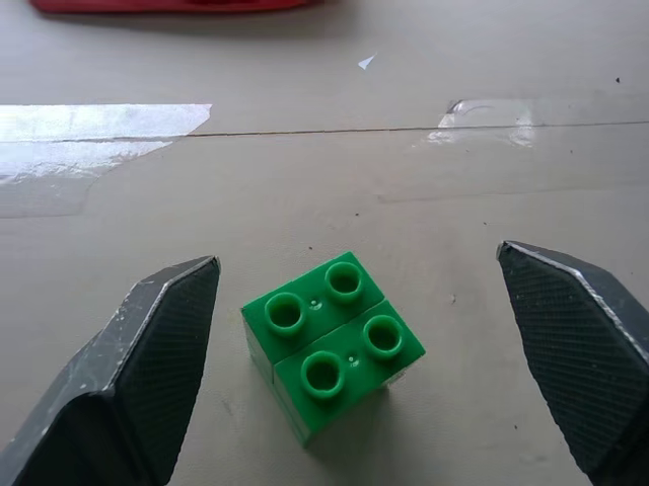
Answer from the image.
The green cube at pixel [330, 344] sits ninety-seven millimetres from the camera.
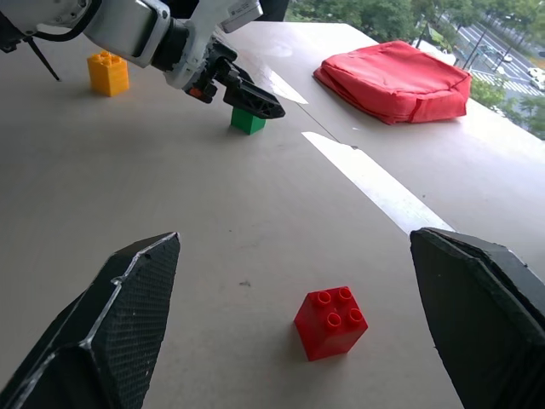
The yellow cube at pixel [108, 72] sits three hundred eighty-eight millimetres from the camera.
